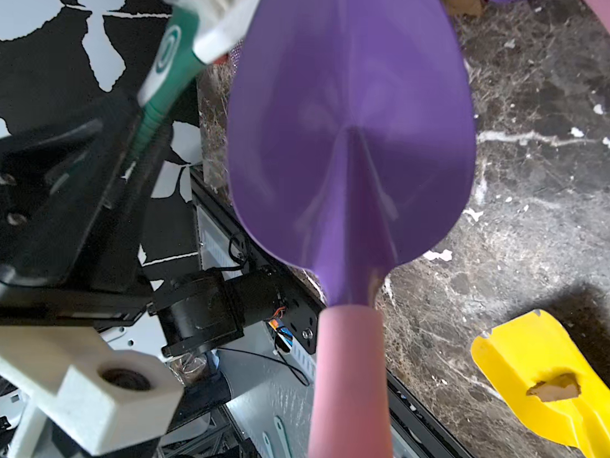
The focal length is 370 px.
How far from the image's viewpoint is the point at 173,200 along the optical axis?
72.6cm

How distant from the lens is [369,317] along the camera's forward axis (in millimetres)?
92

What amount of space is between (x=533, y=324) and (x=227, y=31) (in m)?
0.211

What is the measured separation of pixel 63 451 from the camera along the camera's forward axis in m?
0.131

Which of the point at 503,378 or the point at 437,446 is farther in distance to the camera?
the point at 437,446

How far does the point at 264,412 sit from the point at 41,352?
0.605 m

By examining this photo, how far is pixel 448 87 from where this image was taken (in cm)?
10.3

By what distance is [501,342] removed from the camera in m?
0.227

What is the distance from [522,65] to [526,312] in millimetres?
139

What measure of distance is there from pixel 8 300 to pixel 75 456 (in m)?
0.068

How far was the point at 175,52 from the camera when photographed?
155mm

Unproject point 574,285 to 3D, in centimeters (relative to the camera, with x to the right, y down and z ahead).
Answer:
(15.7, 3.1, 19.9)

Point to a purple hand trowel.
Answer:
[350,118]

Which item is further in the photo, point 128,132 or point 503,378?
point 503,378

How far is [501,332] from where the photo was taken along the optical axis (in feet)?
0.733

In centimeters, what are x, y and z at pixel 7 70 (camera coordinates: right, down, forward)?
(-37.0, -18.1, 53.8)

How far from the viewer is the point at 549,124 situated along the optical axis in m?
0.198

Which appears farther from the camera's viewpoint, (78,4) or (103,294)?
(78,4)
